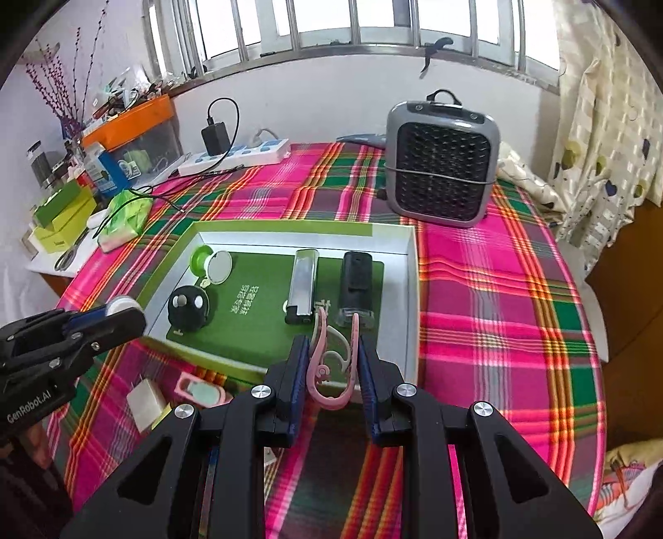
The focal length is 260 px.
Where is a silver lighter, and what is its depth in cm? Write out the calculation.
Pixel: (302, 290)
Endpoints: (289, 286), (314, 287)
Size in pixels = √((314 - 289)² + (287 - 286)²) = 25 px
Actual size ≈ 2.2 cm
Depth = focal length × actual size / size in pixels = 260 × 2.2 / 25 = 22.9 cm
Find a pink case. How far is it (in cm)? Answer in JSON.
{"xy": [201, 390], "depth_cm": 14.5}
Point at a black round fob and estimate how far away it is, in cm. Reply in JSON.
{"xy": [189, 309], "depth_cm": 19.5}
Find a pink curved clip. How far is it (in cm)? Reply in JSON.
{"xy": [334, 401], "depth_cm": 9.8}
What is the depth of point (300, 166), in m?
0.400
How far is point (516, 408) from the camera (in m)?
0.128
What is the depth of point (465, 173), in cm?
20.4
